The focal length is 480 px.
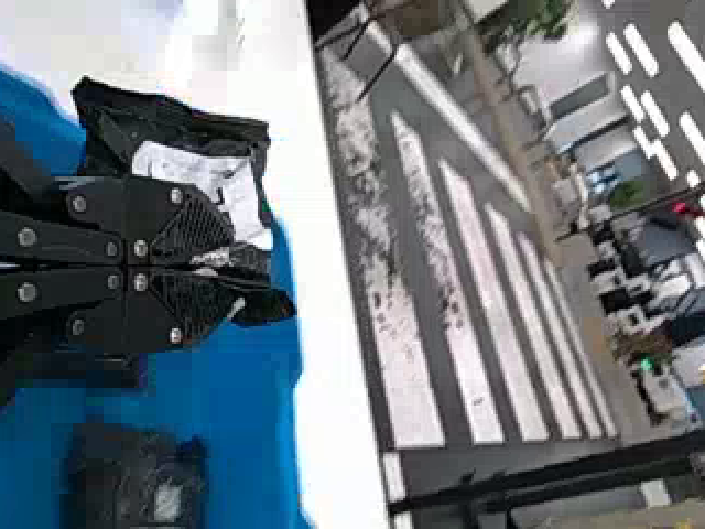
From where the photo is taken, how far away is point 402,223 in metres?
2.681

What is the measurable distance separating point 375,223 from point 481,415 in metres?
1.155

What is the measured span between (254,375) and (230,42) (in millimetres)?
409

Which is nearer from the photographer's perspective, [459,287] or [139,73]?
[139,73]

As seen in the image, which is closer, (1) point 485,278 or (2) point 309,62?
(2) point 309,62

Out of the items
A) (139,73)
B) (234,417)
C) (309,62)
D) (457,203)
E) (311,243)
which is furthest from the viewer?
(457,203)

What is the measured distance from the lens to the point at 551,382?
3843 millimetres

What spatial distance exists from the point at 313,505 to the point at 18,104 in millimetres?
317

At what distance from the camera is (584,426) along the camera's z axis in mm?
4112

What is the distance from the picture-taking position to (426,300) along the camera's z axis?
2.535 m

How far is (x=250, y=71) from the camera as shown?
558 mm

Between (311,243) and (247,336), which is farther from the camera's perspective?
(311,243)

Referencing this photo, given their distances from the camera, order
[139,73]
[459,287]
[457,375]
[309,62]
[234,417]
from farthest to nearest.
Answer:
[459,287] > [457,375] > [309,62] > [139,73] > [234,417]

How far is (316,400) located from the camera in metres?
0.416

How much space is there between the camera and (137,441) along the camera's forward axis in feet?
0.849

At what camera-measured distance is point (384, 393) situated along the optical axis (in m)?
1.865

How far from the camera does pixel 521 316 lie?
391.1 cm

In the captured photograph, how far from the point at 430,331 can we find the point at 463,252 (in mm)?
1132

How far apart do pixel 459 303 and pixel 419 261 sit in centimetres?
43.8

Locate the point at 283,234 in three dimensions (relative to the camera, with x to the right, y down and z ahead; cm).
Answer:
(-4.9, -2.1, 34.4)

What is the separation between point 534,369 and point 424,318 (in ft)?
5.509

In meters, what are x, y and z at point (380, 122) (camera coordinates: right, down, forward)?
(0.182, -0.925, 3.101)

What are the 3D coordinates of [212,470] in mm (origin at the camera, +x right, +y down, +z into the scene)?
(-83, 123, 290)
